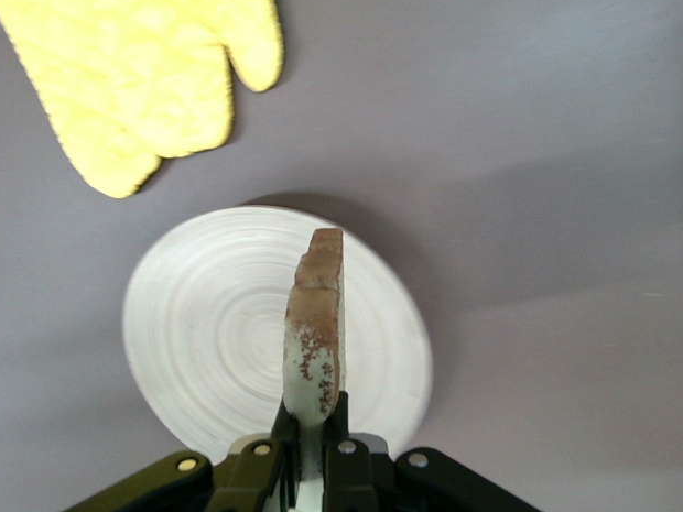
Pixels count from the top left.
Q1. Not the pixel distance, the real one: how far is point <503, 461> from point <180, 198>? Answer in a sentence.
A1. The actual distance between point <503, 461> and point <180, 198> is close to 16.5 in.

Q2. Not the pixel distance, the real one: how far is the round light-wood plate near <209, 325> from point <203, 30>? Answer in a sentence.
A2. The actual distance between the round light-wood plate near <209, 325> and point <203, 30> is close to 10.4 in.

Q3. Not the pixel distance, the real one: how far is point <138, 465> from the toast near <315, 329>? Answer in a sentence.
A3. The actual distance between point <138, 465> and the toast near <315, 329> is close to 21.0 in.

